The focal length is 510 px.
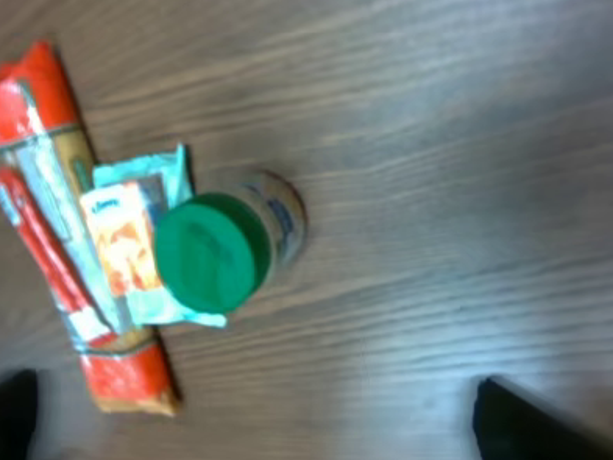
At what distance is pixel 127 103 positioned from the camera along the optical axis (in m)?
0.357

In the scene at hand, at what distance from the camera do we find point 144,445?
0.466 metres

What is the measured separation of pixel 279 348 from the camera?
37.8 cm

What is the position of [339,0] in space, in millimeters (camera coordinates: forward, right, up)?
(288, 18, 132)

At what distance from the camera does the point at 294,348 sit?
374 mm

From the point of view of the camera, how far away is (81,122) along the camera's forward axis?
37.5 centimetres

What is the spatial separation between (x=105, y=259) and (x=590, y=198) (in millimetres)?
296

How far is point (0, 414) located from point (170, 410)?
36.7 centimetres

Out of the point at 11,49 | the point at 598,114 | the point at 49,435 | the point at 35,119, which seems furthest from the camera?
the point at 49,435

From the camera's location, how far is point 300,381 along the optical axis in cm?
38.1

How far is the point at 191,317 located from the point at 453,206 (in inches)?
7.84

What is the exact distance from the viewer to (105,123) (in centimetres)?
36.9

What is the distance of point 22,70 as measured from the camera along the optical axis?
34.0 centimetres

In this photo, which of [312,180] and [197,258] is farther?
[312,180]

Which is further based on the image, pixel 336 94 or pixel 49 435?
pixel 49 435

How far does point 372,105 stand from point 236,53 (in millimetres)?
94

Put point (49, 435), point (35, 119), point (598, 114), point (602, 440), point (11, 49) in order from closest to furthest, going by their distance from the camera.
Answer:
point (598, 114)
point (602, 440)
point (35, 119)
point (11, 49)
point (49, 435)

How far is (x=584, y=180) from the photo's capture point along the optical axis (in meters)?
0.279

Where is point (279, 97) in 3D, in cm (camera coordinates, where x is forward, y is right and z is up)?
(31.8, -1.8, 8.4)

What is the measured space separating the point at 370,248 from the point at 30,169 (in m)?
0.255

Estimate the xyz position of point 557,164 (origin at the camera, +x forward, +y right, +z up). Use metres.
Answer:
(0.280, 0.132, 0.035)

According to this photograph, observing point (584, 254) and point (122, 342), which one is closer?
point (584, 254)

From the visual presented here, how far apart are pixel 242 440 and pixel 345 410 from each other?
0.102 m
